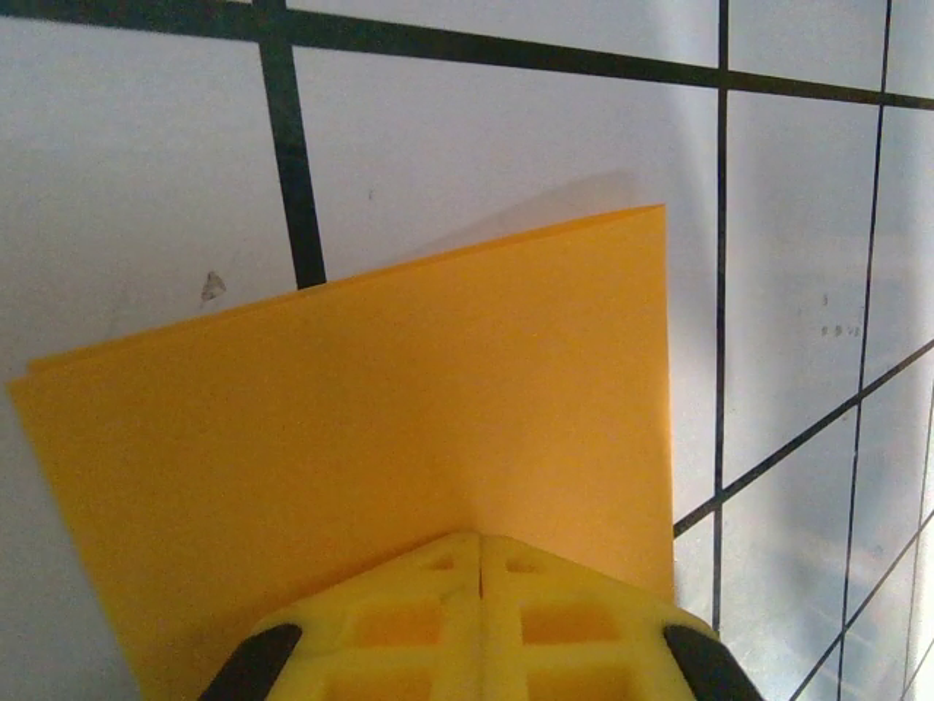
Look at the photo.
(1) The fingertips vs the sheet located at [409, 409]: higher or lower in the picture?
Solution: lower
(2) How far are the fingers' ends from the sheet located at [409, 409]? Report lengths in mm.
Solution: 31
